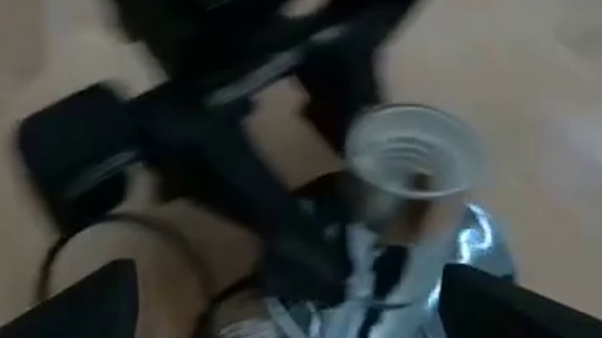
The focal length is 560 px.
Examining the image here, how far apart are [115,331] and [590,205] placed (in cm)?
23.9

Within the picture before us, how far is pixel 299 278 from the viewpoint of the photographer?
0.202 m

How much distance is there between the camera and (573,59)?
345mm

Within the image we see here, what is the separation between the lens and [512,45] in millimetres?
351

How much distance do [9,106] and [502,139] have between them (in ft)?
0.847

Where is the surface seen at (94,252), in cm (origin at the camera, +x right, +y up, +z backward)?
(-8.8, -3.5, -23.1)

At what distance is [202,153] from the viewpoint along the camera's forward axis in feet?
0.629

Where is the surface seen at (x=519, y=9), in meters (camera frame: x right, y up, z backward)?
(0.139, 0.102, -0.381)

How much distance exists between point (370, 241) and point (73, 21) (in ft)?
0.839

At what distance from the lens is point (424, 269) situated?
20.9cm

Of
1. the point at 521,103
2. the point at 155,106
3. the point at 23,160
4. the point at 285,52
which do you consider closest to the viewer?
the point at 23,160

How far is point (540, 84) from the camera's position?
32.7 centimetres

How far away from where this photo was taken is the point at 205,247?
0.238 m

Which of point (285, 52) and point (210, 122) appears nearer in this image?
point (210, 122)

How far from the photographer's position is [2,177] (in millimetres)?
255

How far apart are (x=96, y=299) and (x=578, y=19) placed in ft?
1.227

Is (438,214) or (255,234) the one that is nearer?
(438,214)

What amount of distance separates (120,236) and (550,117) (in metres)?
0.226

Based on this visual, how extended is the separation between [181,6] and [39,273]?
12.4 centimetres

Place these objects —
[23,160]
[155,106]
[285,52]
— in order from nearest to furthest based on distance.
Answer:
1. [23,160]
2. [155,106]
3. [285,52]

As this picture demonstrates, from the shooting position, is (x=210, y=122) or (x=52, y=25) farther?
(x=52, y=25)

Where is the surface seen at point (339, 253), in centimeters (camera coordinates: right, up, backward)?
(1.3, -3.1, -20.5)

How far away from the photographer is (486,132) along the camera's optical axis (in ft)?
0.975
